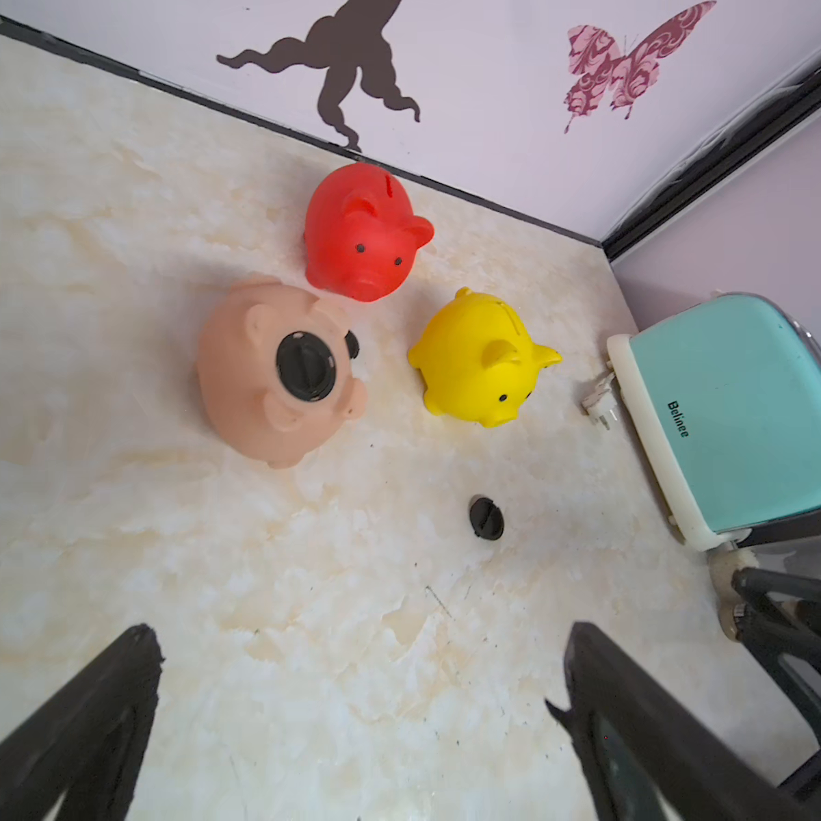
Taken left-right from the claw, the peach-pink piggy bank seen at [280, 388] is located 0.046 metres left.
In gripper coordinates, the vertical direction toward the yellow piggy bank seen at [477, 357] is down.
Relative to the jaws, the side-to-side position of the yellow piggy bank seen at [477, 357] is 0.105 metres right.
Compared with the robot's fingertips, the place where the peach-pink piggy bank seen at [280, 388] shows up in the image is higher.
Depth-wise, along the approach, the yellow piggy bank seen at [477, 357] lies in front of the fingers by 0.307 metres.
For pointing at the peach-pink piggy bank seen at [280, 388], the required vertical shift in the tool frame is down.
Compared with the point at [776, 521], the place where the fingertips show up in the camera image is lower.
